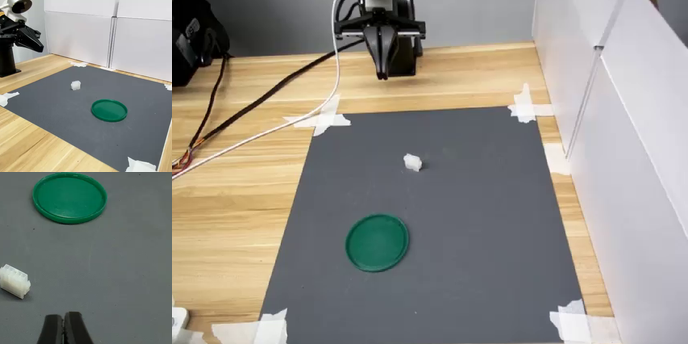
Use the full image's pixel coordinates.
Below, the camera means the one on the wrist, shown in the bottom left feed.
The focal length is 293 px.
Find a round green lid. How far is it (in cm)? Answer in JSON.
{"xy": [69, 196], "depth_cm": 34.4}
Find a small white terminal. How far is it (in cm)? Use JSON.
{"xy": [14, 281], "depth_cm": 24.8}
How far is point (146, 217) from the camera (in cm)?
32.9
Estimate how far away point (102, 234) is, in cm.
31.0
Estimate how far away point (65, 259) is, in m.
0.287
